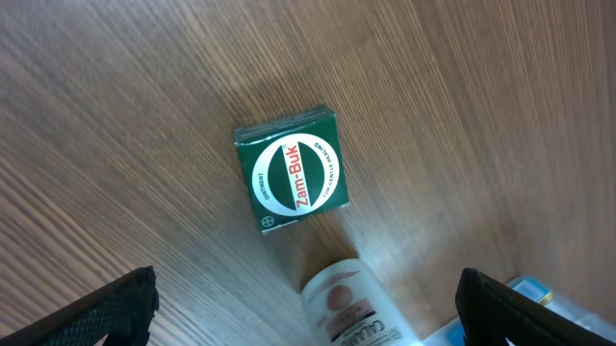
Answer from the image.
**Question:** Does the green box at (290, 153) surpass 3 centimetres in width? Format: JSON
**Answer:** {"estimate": true}

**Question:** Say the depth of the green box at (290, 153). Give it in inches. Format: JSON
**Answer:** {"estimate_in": 7}

